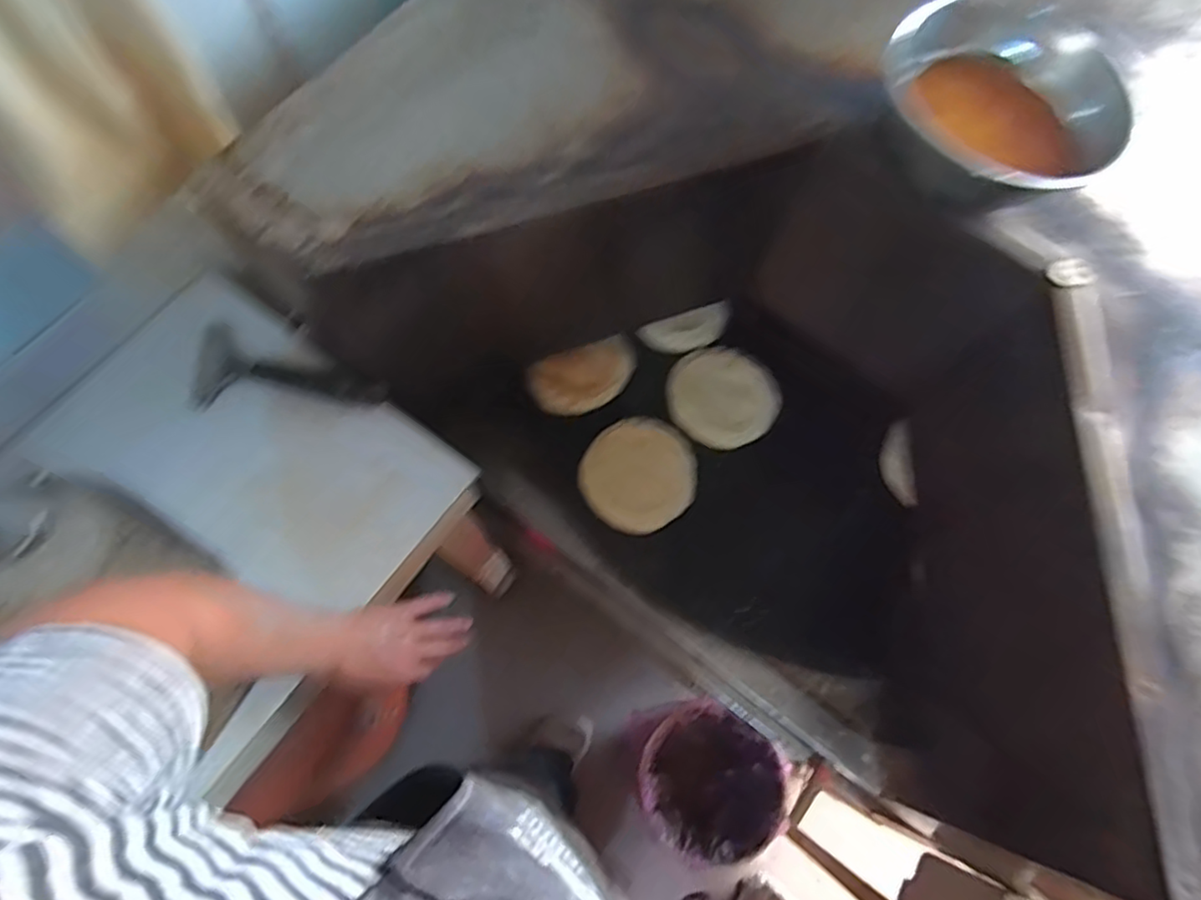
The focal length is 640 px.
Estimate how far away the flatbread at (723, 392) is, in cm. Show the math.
Edge pixels: (666, 398), (782, 398)
Actual span ~ 14.5 cm
Apparent span = 782 - 666 = 116 px
Depth = focal length * actual span / apparent span = 640 * 14.5 / 116 = 80.0 cm
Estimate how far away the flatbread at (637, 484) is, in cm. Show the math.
Edge pixels: (577, 476), (697, 476)
Actual span ~ 14.3 cm
Apparent span = 697 - 577 = 120 px
Depth = focal length * actual span / apparent span = 640 * 14.3 / 120 = 76.3 cm
